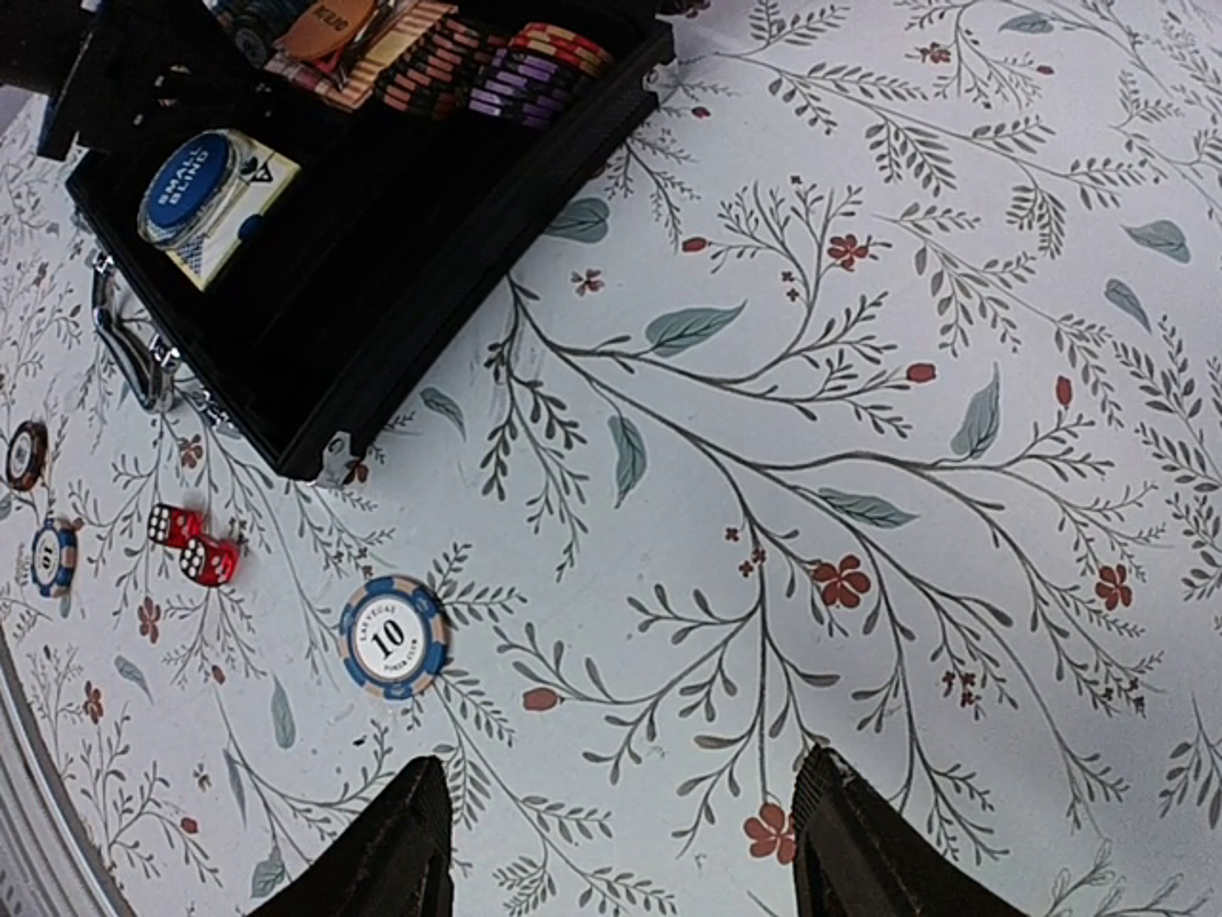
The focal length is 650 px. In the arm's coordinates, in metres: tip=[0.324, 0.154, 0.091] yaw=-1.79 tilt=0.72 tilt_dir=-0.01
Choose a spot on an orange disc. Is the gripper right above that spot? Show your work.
Orange disc: at (329, 23)
Spot straight below the gripper: (677, 714)
Gap right in the image ≈ -0.134 m
Gap up in the image ≈ 0.274 m
Image right, in the arm's axes = (cos(yaw), sin(yaw)) = (cos(-1.79), sin(-1.79)) = (-0.217, -0.976)
Image up, in the arm's axes = (-sin(yaw), cos(yaw)) = (0.976, -0.217)
Move = gap right × image right + gap up × image up = -0.134 × (-0.217, -0.976) + 0.274 × (0.976, -0.217) = (0.297, 0.071) m
New position = tip + move = (0.324, 0.154) + (0.297, 0.071) = (0.621, 0.225) m
Length of the move = √(0.297² + 0.071²) = 0.305 m
Lined up (within 0.02 m)? 0.305 ≥ 0.02, so no
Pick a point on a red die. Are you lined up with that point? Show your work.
Red die: at (210, 562)
Spot straight below the gripper: (677, 714)
Gap right in the image ≈ -0.166 m
Gap up in the image ≈ 0.045 m
Image right, in the arm's axes = (cos(yaw), sin(yaw)) = (cos(-1.79), sin(-1.79)) = (-0.217, -0.976)
Image up, in the arm's axes = (-sin(yaw), cos(yaw)) = (0.976, -0.217)
Move = gap right × image right + gap up × image up = -0.166 × (-0.217, -0.976) + 0.045 × (0.976, -0.217) = (0.080, 0.152) m
New position = tip + move = (0.324, 0.154) + (0.080, 0.152) = (0.404, 0.306) m
Length of the move = √(0.080² + 0.152²) = 0.172 m
Lined up (within 0.02 m)? 0.172 ≥ 0.02, so no
